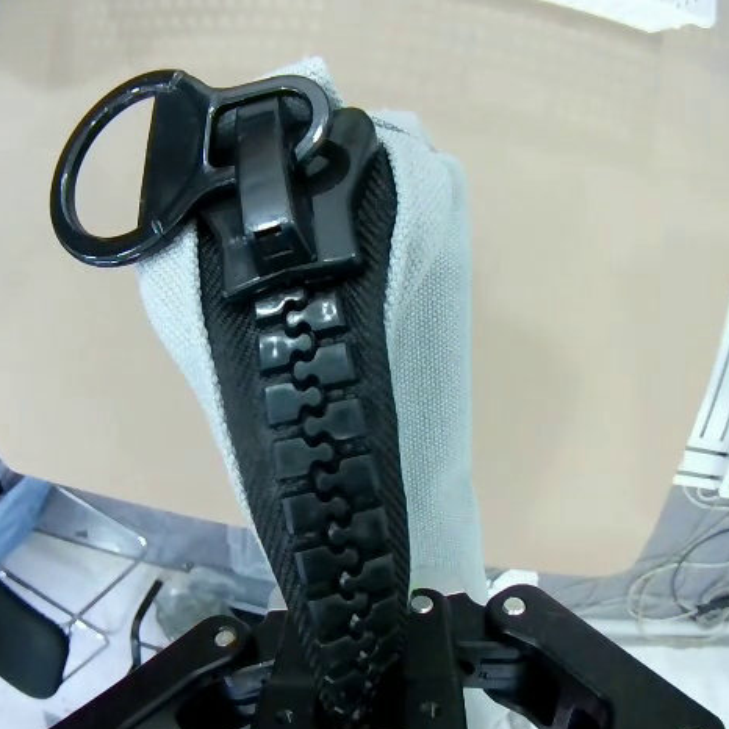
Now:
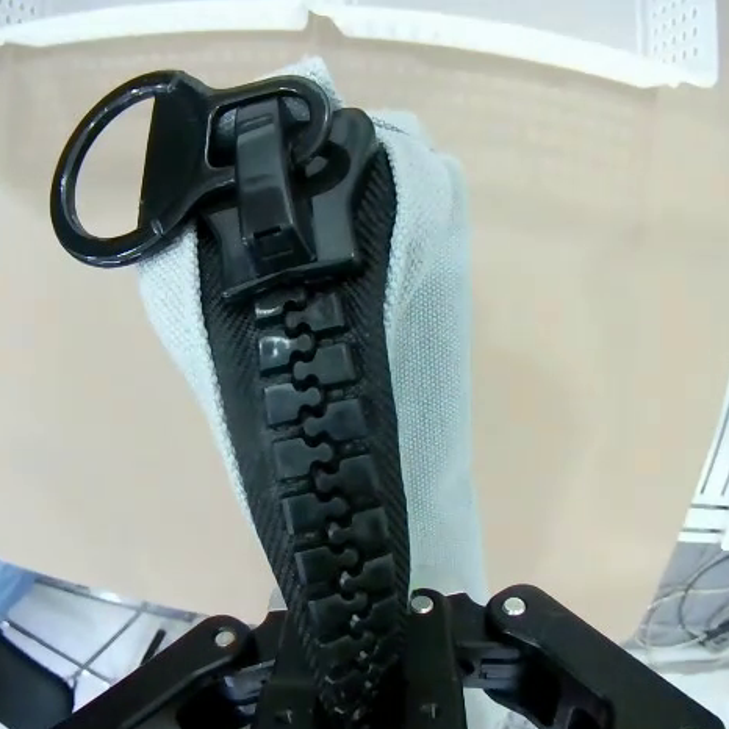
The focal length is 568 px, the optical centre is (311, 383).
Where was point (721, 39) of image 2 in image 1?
out of view
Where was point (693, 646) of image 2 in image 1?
[684, 621]
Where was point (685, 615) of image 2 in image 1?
[678, 588]
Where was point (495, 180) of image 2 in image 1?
[513, 104]
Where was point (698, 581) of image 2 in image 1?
[692, 553]
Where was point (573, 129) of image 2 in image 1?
[585, 63]
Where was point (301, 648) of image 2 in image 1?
on the gripper
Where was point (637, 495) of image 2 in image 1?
[641, 414]
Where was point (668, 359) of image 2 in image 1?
[671, 281]
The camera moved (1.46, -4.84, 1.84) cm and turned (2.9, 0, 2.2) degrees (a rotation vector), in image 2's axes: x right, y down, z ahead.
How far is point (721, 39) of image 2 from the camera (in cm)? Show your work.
Match in image 1: out of view, so can't triangulate
Depth by eye: about 25.6 cm
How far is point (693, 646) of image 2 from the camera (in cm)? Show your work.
Match in image 1: (684, 621)
Lens distortion: too large to triangulate
Depth by eye: about 133.9 cm
